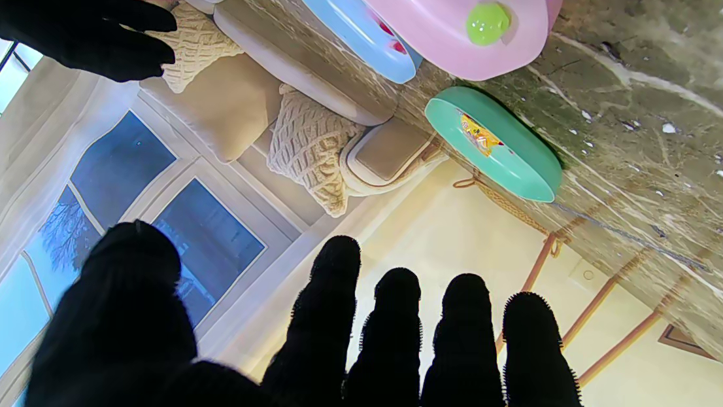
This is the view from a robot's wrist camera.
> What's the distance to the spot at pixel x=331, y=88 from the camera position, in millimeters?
654 mm
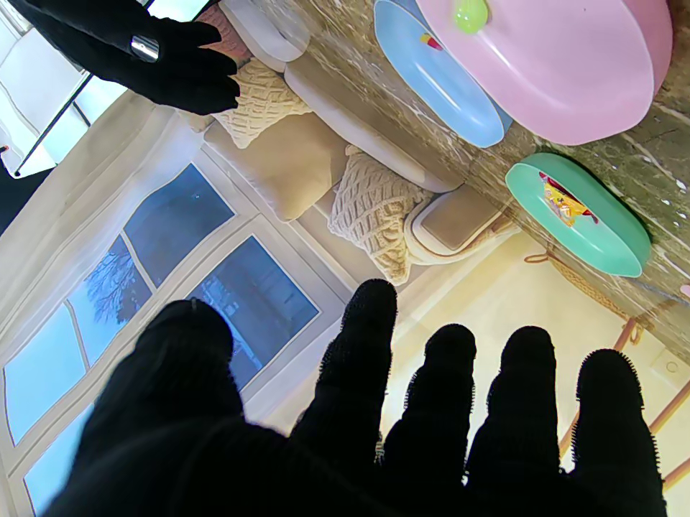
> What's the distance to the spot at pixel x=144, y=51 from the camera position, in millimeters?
287 mm
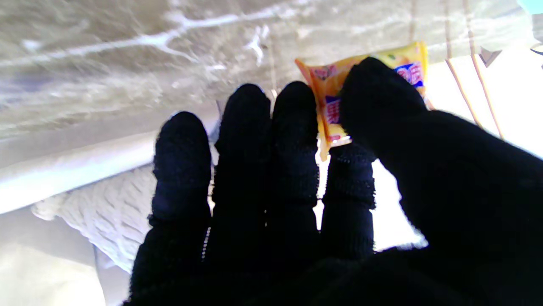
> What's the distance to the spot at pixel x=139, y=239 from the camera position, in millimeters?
270 mm
